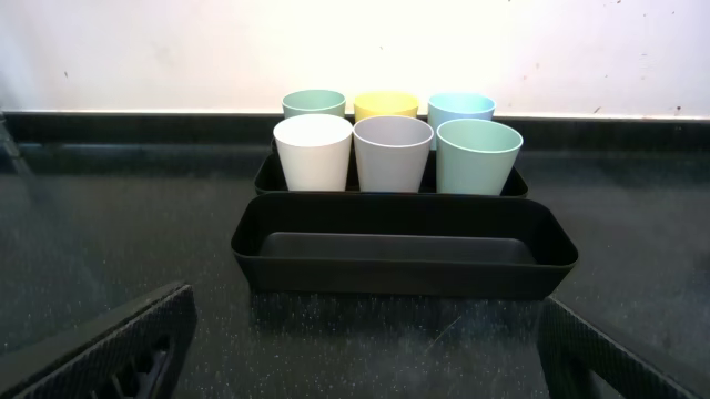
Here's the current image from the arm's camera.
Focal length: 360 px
Question: Quick question, how long is the black tray @ x=427, y=244? No need to be exact.
Answer: Roughly 263 millimeters.

Question: Find the distance between the black tray @ x=427, y=244 and the camera. No need to be exact.
Answer: Roughly 336 millimeters.

Question: Jaw opening for the cup @ x=484, y=153? No need to be exact.
Answer: Roughly 66 millimeters.

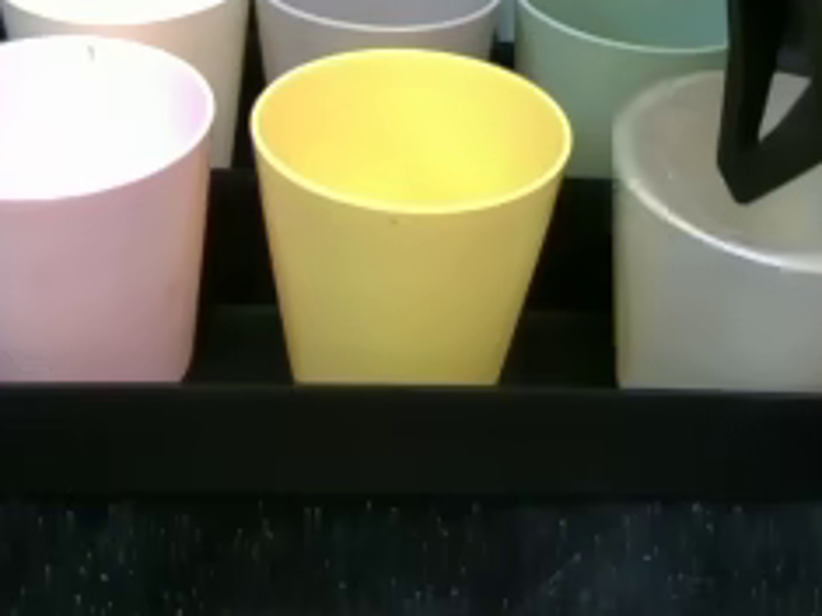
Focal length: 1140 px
Question: Find the distance between the yellow cup @ x=411, y=138 and the camera. No need to be exact.
Answer: Roughly 298 millimeters.

Question: Jaw opening for the yellow cup @ x=411, y=138? No need to be exact.
Answer: Roughly 64 millimeters.

